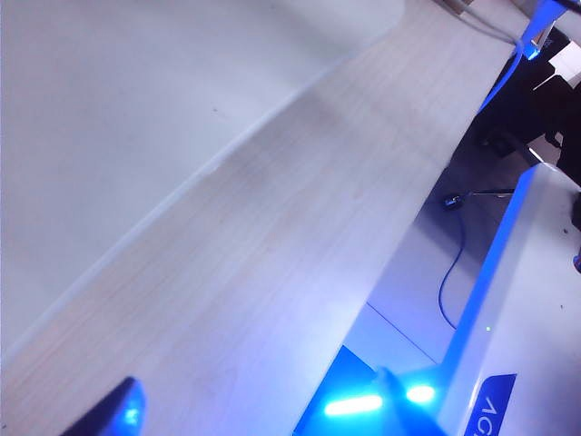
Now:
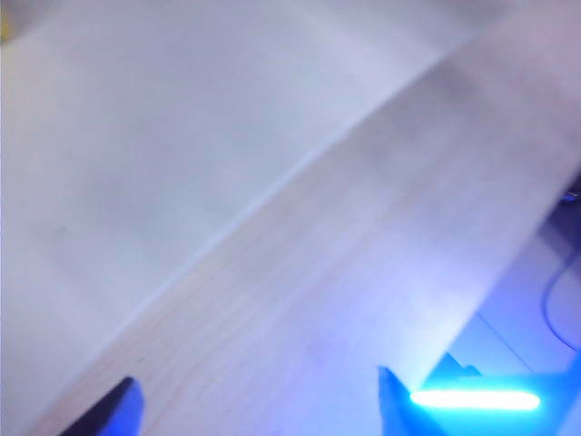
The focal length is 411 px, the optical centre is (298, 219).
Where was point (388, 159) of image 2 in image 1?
[266, 184]
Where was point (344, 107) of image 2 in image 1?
[210, 139]
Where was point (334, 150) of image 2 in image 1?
[211, 179]
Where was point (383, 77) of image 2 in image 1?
[246, 109]
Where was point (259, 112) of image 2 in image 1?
[119, 149]
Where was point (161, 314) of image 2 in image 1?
[28, 372]
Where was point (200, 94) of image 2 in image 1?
[51, 134]
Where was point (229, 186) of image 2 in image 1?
[89, 228]
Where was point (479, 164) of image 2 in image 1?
[350, 183]
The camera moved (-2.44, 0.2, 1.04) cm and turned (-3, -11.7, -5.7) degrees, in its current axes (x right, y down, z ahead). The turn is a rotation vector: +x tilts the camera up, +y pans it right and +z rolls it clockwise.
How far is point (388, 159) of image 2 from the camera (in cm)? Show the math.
In image 1: (266, 184)
Lens distortion: small
With the camera's turn undone = (266, 184) rotated by (3, 11.7, 5.7) degrees = (355, 163)
Shift in x = 355 - 388 = -33 px
Pixels from centre = 355 - 298 = 57 px
Depth = (focal length * move right - pixels from centre * move ahead) / shift = (411 * (-2.44) - 57 * 1.04) / (-33) = (-1002.84 - 59.28) / (-33) = -1062.12 / (-33) = 32.2 cm
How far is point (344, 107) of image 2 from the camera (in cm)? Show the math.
In image 1: (210, 139)
Lens distortion: small
With the camera's turn undone = (210, 139) rotated by (3, 11.7, 5.7) degrees = (304, 114)
Shift in x = 304 - 344 = -40 px
Pixels from centre = 304 - 298 = 6 px
Depth = (focal length * move right - pixels from centre * move ahead) / shift = (411 * (-2.44) - 6 * 1.04) / (-40) = (-1002.84 - 6.24) / (-40) = -1009.08 / (-40) = 25.2 cm
